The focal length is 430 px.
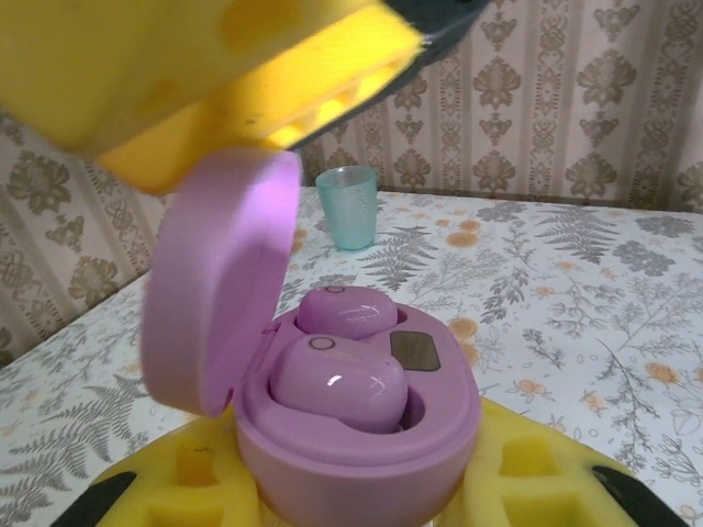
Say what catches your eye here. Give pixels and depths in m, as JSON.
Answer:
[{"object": "glossy lilac-pink plastic charging case", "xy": [363, 434], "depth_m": 0.055}]

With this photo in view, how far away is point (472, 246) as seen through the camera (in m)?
0.547

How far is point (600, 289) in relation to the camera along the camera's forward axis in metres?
0.442

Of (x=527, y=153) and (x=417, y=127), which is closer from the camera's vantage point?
(x=527, y=153)

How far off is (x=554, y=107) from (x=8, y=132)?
2.220 ft

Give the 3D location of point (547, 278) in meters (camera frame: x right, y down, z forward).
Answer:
(0.212, 0.016, 0.469)

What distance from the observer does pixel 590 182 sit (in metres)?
0.635

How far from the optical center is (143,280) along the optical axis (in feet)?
1.926

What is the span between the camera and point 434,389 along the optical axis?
66mm

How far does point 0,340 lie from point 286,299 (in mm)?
318

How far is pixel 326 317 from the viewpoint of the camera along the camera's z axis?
0.085 meters

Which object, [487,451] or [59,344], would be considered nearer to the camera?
[487,451]

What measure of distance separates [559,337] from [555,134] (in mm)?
362

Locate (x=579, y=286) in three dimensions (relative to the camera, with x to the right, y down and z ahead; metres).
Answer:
(0.237, 0.023, 0.450)

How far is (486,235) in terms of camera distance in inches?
22.32

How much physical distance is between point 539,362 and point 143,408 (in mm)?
355

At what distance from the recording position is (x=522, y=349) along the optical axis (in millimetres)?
384

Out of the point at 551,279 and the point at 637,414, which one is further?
the point at 551,279
